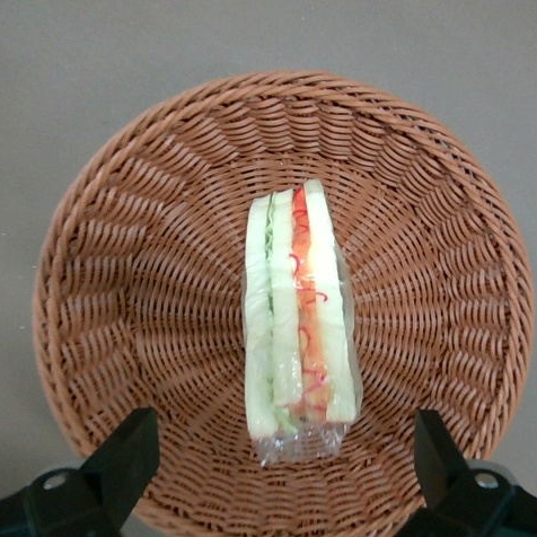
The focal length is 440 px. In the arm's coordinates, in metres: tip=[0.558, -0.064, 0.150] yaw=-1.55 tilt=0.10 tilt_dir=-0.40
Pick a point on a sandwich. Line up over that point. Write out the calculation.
Sandwich: at (296, 323)
Where the gripper would land: (291, 400)
Offset right in the picture: about 0.003 m
Offset up in the picture: about 0.029 m
Picture right, in the arm's axes = (cos(yaw), sin(yaw)) = (cos(-1.55), sin(-1.55)) = (0.021, -1.000)
Picture up, in the arm's axes = (-sin(yaw), cos(yaw)) = (1.000, 0.021)
Move = offset right * picture right + offset up * picture up = 0.003 * (0.021, -1.000) + 0.029 * (1.000, 0.021) = (0.029, -0.002) m
Target = tip + move = (0.558, -0.064) + (0.029, -0.002) = (0.587, -0.066) m
Distance to move = sqrt(0.029^2 + (-0.002)^2) = 0.029 m
Lined up before moving (within 0.02 m)? 0.029 >= 0.02, so no
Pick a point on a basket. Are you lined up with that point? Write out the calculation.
Basket: at (104, 292)
Where the gripper would land: (291, 400)
Offset right in the picture: about -0.120 m
Offset up in the picture: about 0.036 m
Picture right, in the arm's axes = (cos(yaw), sin(yaw)) = (cos(-1.55), sin(-1.55)) = (0.021, -1.000)
Picture up, in the arm's axes = (-sin(yaw), cos(yaw)) = (1.000, 0.021)
Move = offset right * picture right + offset up * picture up = -0.120 * (0.021, -1.000) + 0.036 * (1.000, 0.021) = (0.033, 0.121) m
Target = tip + move = (0.558, -0.064) + (0.033, 0.121) = (0.591, 0.057) m
Distance to move = sqrt(0.033^2 + 0.121^2) = 0.125 m
Lined up (within 0.02 m)? 0.125 >= 0.02, so no
